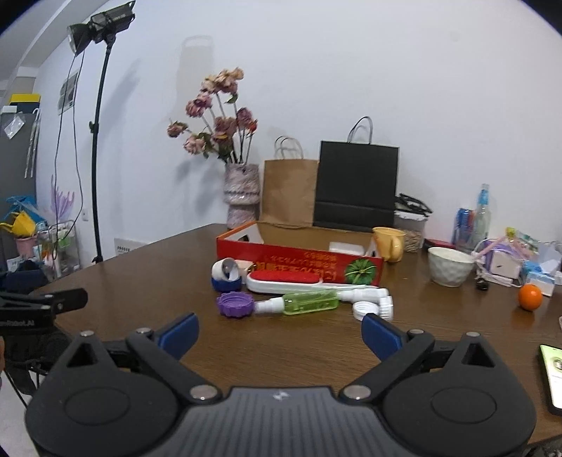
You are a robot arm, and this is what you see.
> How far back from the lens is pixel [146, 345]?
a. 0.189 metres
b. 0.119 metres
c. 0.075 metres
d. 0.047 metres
c
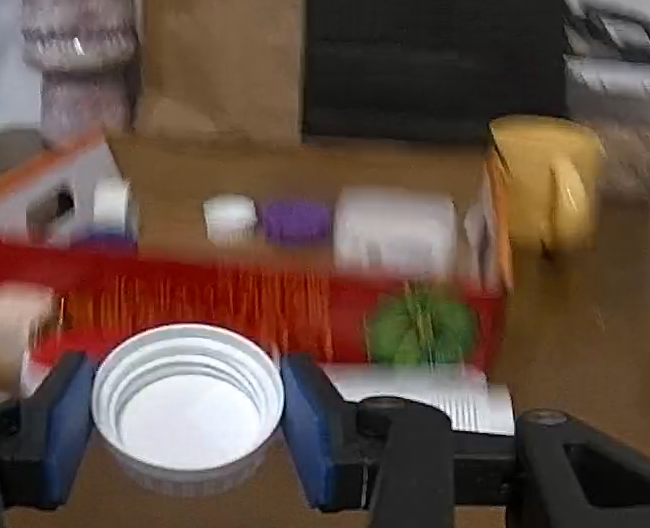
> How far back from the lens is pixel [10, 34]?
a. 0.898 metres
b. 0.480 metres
a
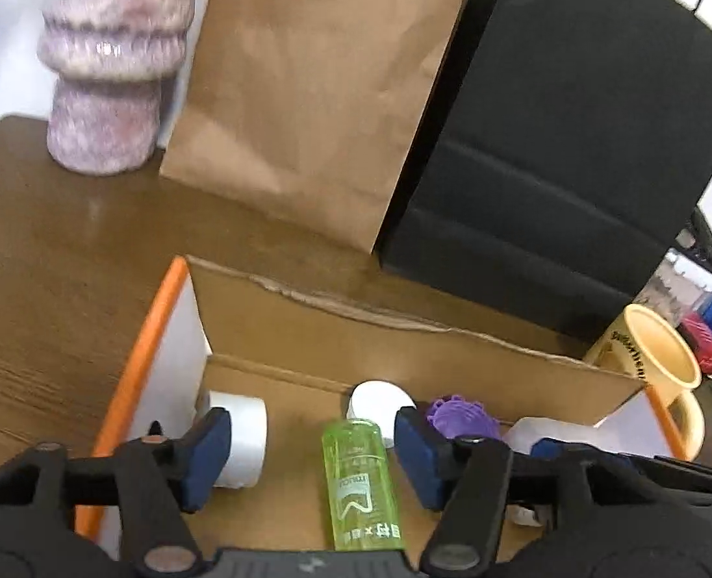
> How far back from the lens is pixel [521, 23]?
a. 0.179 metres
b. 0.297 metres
b
